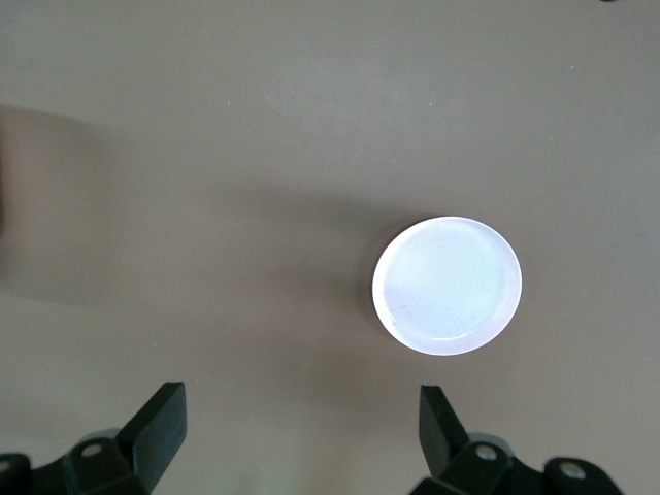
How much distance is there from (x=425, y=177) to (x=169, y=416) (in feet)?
1.380

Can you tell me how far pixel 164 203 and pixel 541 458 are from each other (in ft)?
2.124

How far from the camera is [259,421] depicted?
1.961 ft

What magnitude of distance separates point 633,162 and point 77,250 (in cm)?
72.2

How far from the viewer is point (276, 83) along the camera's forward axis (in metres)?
0.474

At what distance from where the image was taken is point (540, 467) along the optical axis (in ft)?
1.918

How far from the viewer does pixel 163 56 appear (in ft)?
1.558

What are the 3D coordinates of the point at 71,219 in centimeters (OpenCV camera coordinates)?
(-35.3, -4.1, 53.5)

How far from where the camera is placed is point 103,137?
504 millimetres

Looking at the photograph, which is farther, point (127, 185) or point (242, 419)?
point (242, 419)

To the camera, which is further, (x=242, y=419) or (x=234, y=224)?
(x=242, y=419)

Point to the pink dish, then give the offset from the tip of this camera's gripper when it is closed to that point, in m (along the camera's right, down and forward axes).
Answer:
(447, 286), offset (0.160, -0.012, 0.356)

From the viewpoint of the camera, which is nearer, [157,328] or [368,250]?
[368,250]

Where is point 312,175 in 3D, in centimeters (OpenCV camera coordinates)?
(-2.5, -9.2, 49.9)

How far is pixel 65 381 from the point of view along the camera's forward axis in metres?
0.603

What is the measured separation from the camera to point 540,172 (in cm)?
48.1

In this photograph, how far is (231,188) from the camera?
510mm

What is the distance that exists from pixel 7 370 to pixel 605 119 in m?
0.894
